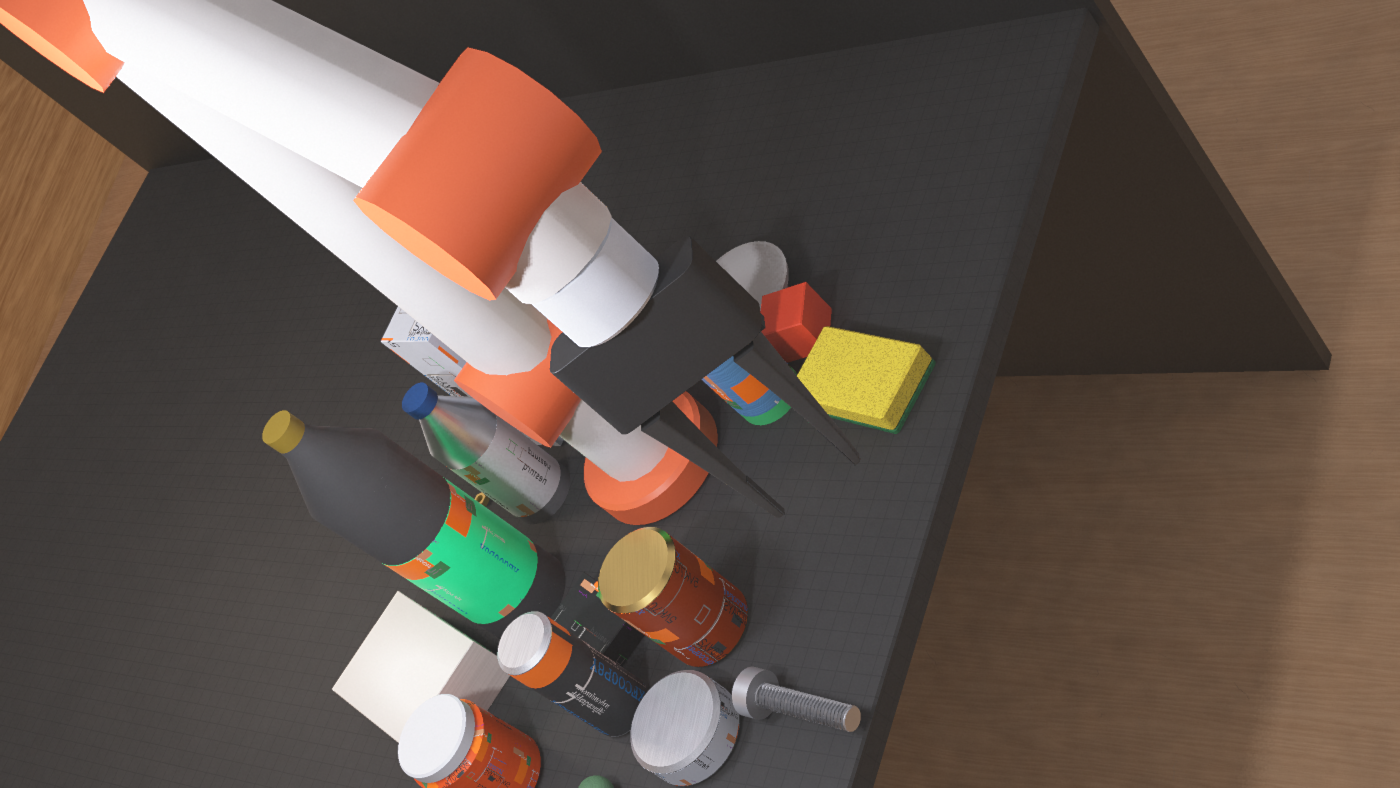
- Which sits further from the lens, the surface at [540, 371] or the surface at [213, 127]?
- The surface at [540, 371], it's more distant.
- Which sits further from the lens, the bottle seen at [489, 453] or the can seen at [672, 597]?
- The bottle, it's more distant.
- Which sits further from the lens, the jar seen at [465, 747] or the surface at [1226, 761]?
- The surface at [1226, 761], it's more distant.
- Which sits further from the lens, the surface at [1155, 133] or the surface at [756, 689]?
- The surface at [1155, 133], it's more distant.
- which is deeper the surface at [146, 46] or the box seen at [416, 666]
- The box seen at [416, 666] sits farther back.
